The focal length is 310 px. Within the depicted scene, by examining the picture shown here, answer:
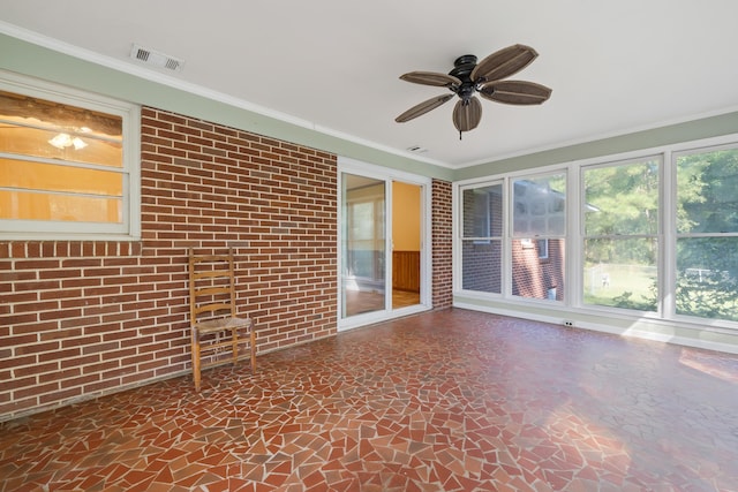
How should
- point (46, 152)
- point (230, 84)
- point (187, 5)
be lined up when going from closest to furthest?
point (187, 5) → point (46, 152) → point (230, 84)

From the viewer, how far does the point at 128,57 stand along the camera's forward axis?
2359mm

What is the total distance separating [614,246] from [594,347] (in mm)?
1494

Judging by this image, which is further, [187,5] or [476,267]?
[476,267]

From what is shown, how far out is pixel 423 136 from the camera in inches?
162

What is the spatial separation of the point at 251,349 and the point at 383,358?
49.5 inches

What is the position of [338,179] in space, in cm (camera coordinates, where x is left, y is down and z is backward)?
(40, -87, -404)

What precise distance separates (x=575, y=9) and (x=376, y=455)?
2864 millimetres

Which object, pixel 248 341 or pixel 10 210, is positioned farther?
pixel 248 341

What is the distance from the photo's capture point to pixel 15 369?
2.09 meters

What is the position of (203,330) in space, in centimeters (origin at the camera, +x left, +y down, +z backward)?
(136, 69, -254)

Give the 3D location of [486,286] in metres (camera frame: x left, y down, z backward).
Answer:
(-2.03, 0.70, -5.37)

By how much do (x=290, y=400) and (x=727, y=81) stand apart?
457 centimetres

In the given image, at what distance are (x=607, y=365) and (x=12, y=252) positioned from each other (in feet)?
15.8

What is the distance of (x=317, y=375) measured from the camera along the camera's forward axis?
108 inches

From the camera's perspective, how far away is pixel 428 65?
2484 mm

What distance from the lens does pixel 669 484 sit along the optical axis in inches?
59.0

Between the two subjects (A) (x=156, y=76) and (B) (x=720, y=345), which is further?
(B) (x=720, y=345)

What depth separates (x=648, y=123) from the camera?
3.67 m

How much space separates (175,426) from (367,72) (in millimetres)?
2933

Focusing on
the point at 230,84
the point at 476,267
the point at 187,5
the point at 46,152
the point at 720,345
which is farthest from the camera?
the point at 476,267

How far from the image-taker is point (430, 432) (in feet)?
6.20

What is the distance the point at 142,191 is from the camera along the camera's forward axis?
258 centimetres
